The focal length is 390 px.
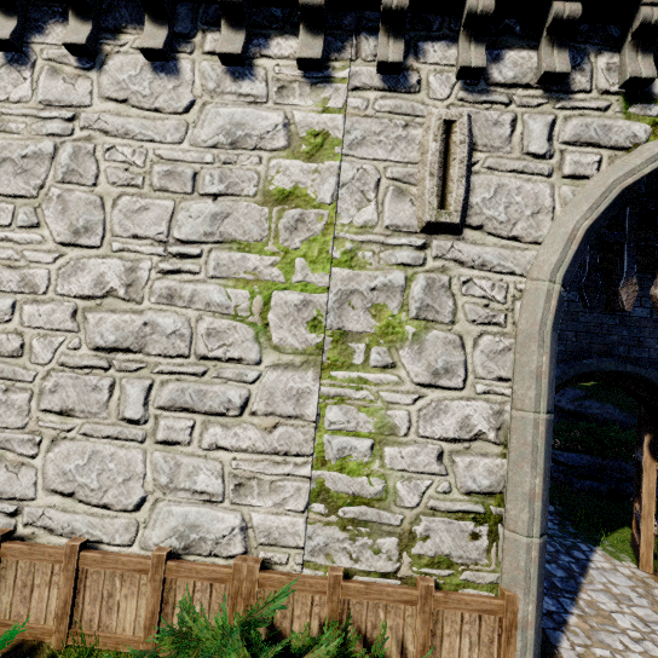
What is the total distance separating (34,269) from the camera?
5.01m

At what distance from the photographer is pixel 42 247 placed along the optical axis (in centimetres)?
503

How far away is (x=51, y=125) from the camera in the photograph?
5.14 metres

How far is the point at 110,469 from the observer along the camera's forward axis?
4772 mm

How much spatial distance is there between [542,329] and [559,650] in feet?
14.1

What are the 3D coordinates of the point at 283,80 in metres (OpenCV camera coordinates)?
(-0.57, -3.20, 5.00)

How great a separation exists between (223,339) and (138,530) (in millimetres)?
2489

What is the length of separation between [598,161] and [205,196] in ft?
16.0

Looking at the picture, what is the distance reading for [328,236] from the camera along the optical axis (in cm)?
482

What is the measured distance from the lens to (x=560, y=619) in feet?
18.4

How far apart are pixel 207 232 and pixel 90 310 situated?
1.76 meters

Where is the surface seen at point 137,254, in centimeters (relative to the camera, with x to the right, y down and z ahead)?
(-241, -94, 494)

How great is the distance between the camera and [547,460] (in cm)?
429

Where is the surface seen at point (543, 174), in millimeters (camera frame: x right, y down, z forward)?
(2642, -1894, 4681)

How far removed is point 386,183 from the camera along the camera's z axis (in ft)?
15.7

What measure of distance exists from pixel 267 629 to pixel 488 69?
7164 mm

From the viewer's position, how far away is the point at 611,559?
7630 millimetres

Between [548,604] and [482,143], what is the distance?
6.90 meters

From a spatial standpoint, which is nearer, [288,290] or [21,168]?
[288,290]

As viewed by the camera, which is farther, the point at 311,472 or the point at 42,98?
the point at 42,98
